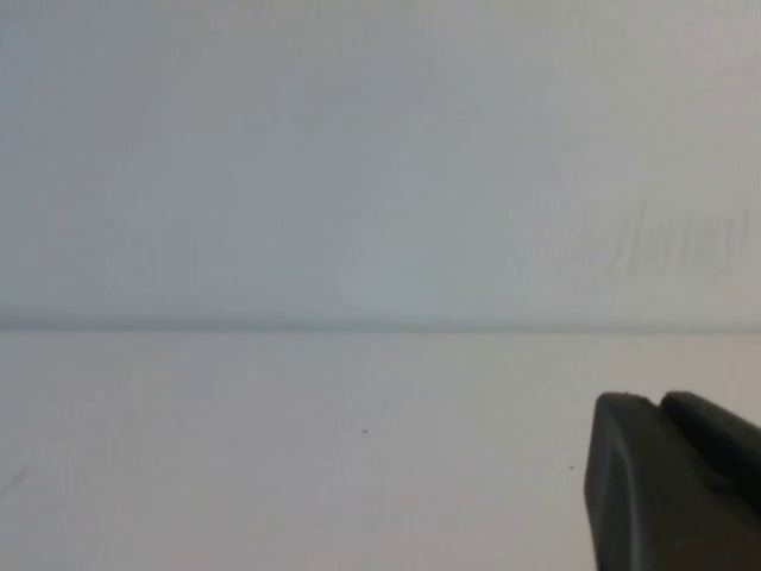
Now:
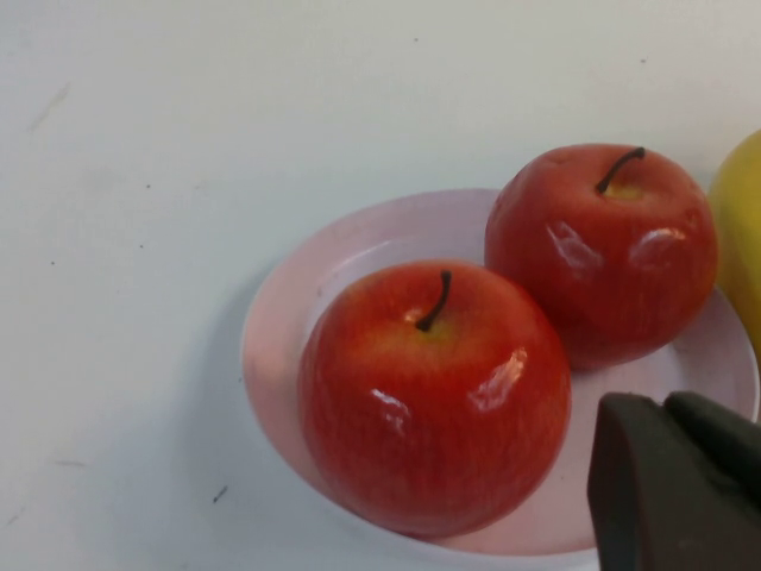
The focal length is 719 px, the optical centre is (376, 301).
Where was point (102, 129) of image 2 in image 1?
[39, 534]
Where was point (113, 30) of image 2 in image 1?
[69, 419]
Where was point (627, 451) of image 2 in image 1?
on the gripper
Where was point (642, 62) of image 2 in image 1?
[559, 475]
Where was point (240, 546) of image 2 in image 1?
out of view
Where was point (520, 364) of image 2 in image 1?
out of view
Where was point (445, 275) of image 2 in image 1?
out of view
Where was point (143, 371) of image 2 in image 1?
out of view
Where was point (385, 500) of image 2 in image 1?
out of view
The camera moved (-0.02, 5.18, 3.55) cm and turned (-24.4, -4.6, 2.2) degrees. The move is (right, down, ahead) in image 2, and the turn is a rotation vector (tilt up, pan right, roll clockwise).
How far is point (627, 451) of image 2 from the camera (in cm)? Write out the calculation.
Match in image 1: it moves with the camera, so can't triangulate
Depth by eye ≈ 8.9 cm
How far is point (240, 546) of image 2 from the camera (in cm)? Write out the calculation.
Match in image 1: out of view, so can't triangulate
Depth by eye ≈ 22.8 cm
